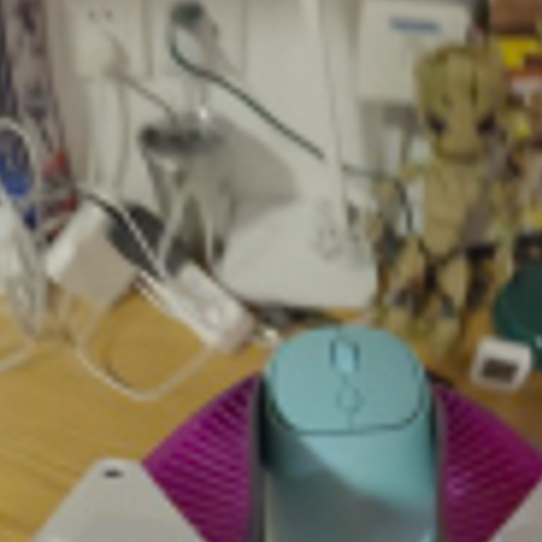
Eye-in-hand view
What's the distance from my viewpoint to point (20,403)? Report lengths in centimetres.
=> 38.6 cm
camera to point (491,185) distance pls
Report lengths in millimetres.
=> 388 mm
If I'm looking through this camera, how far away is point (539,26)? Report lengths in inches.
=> 13.0 in
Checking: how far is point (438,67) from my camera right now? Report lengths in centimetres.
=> 33.0 cm
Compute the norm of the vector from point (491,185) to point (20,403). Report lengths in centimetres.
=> 43.1 cm
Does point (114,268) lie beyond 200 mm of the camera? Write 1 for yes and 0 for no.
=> 1
